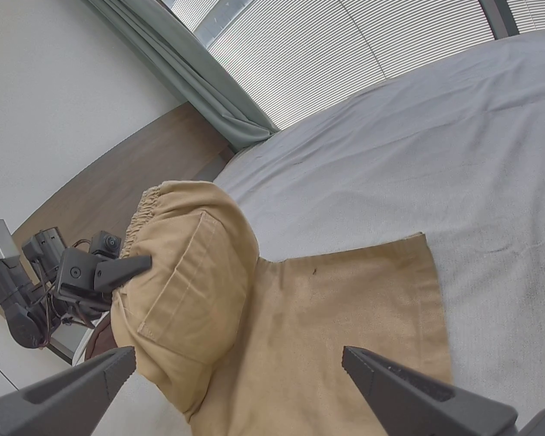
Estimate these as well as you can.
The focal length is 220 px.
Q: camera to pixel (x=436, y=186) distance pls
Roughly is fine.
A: 27 cm.
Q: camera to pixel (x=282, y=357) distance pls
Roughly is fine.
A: 21 cm.
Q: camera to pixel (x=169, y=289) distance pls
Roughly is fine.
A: 16 cm.
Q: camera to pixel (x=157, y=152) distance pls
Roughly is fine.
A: 106 cm.
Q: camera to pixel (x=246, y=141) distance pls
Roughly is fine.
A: 129 cm.
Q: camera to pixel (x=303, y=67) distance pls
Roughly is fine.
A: 104 cm.
